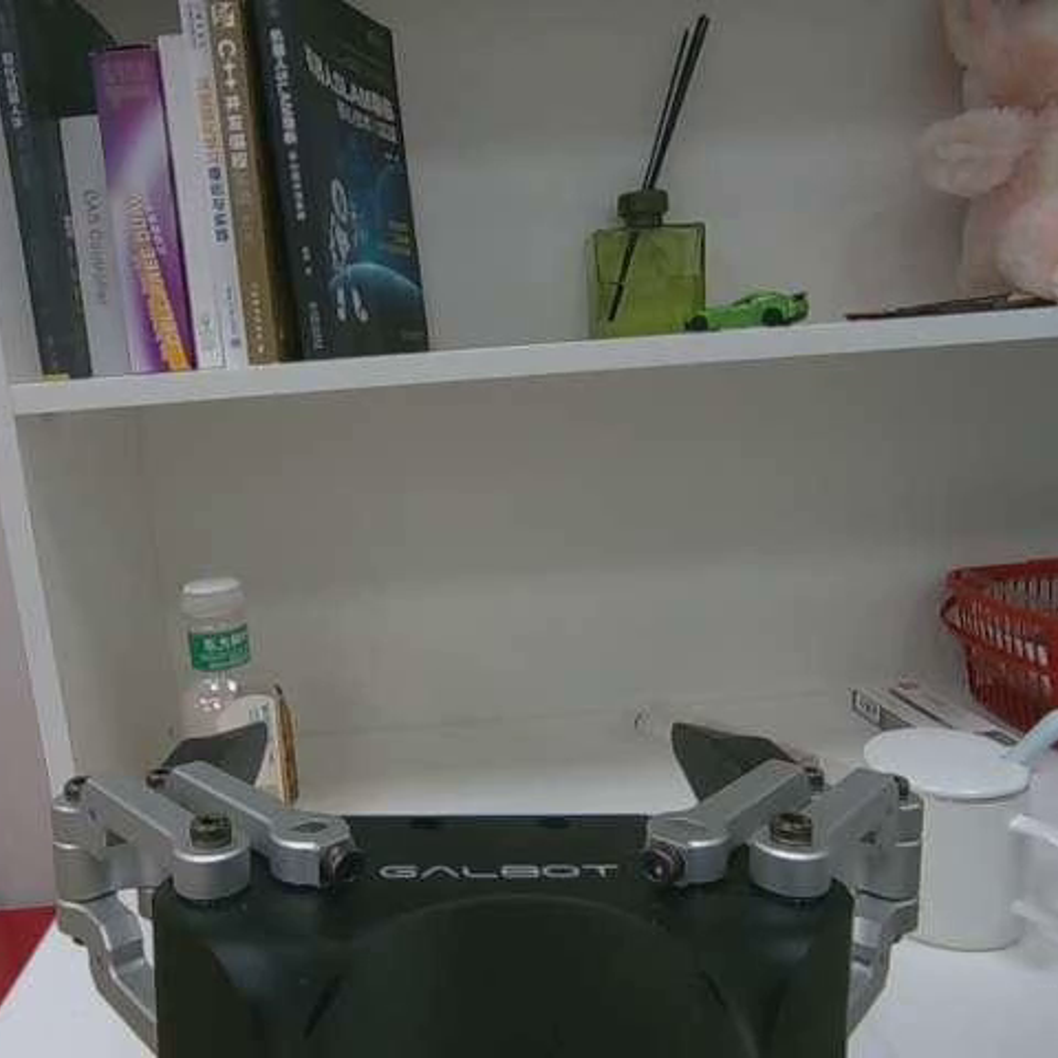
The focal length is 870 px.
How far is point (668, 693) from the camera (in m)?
0.820
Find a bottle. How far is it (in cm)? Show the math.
Location: (214, 605)
Edges: (190, 656), (250, 656)
Apparent span = 250 - 190 = 60 px
Actual span ≈ 3.9 cm
Distance = focal length * actual span / apparent span = 870 * 3.9 / 60 = 56.5 cm
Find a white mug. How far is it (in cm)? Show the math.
Location: (979, 904)
Edges: (954, 732), (1012, 945)
Apparent span = sqrt((1012 - 954)^2 + (945 - 732)^2) = 221 px
Actual span ≈ 11.6 cm
Distance = focal length * actual span / apparent span = 870 * 11.6 / 221 = 45.7 cm
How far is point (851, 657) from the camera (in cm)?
81.7
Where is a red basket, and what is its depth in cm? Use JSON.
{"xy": [1037, 660], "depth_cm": 67.5}
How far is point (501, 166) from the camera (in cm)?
71.9
